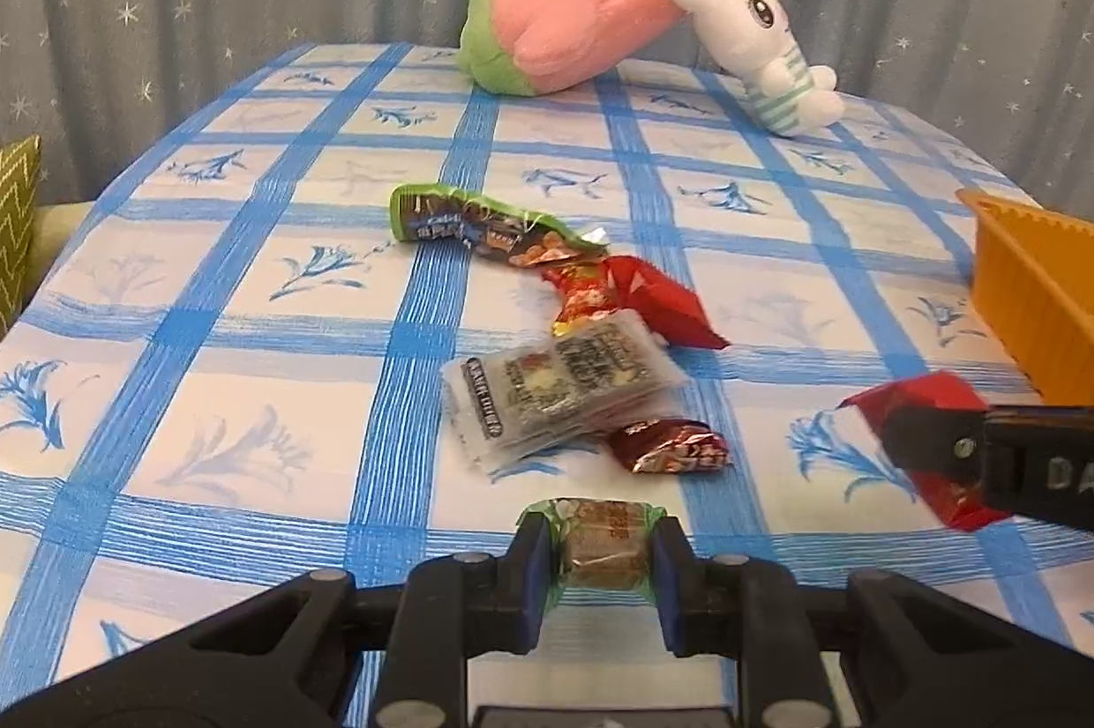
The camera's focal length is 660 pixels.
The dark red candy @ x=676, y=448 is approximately 0.8 inches in width.
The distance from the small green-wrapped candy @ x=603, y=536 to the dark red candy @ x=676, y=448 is 3.4 inches.
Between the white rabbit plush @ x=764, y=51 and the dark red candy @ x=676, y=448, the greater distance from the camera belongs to the white rabbit plush.
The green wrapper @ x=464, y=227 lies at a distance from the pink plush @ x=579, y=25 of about 9.9 inches.
